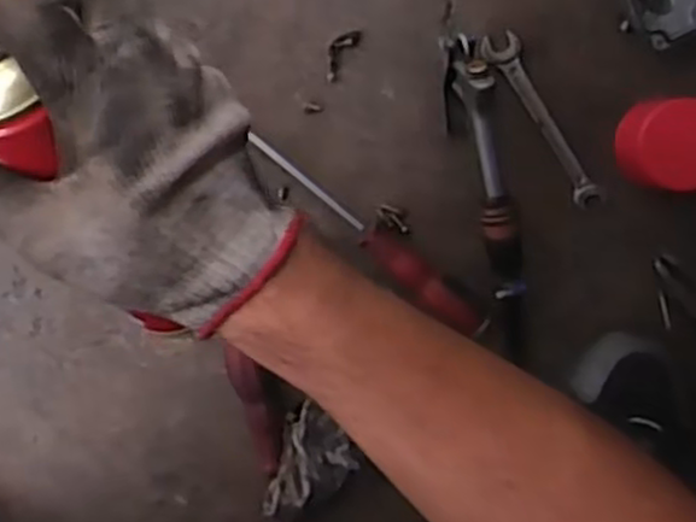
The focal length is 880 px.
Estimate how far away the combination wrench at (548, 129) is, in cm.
64.1
